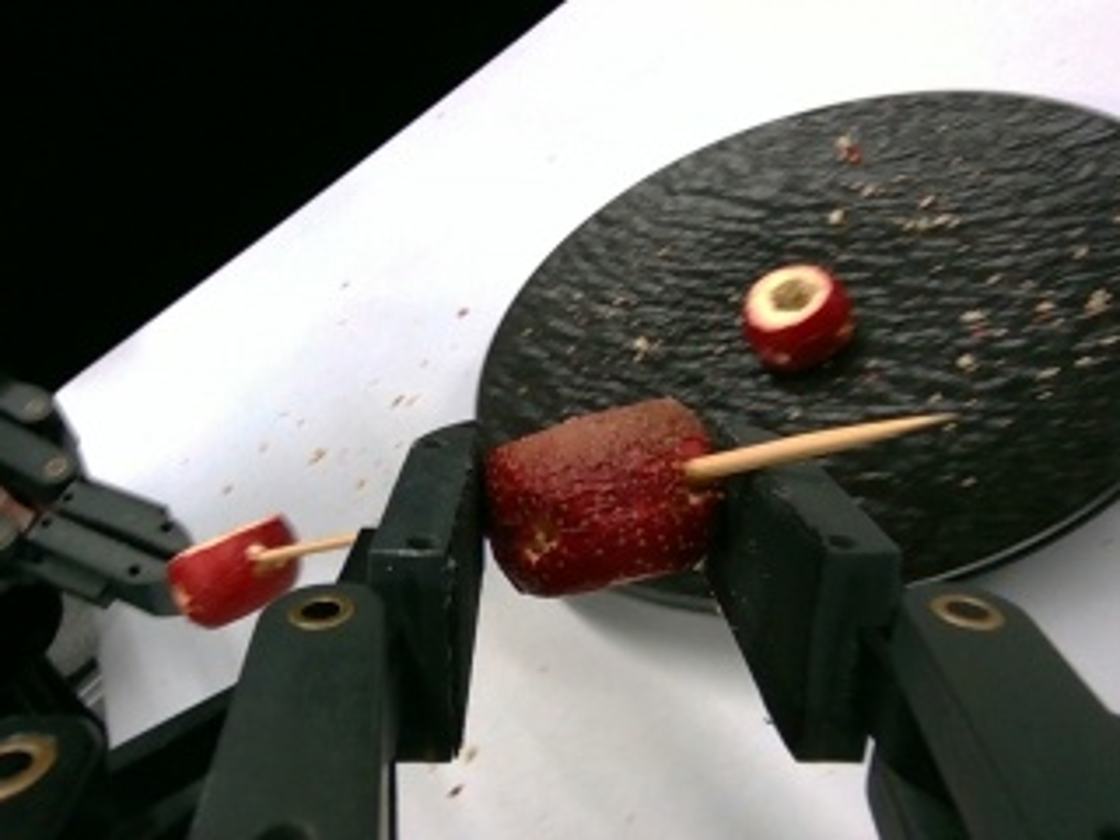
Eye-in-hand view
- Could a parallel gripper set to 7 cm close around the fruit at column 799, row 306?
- Yes.
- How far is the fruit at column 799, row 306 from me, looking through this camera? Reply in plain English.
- The z-distance from the camera to the fruit at column 799, row 306 is 0.225 m.
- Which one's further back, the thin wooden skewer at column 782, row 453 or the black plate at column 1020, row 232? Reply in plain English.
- Seen from the camera, of the thin wooden skewer at column 782, row 453 and the black plate at column 1020, row 232 the further one is the black plate.
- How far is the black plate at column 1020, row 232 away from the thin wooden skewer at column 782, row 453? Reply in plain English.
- Measured in 3D, the distance from the black plate at column 1020, row 232 to the thin wooden skewer at column 782, row 453 is 0.176 m.
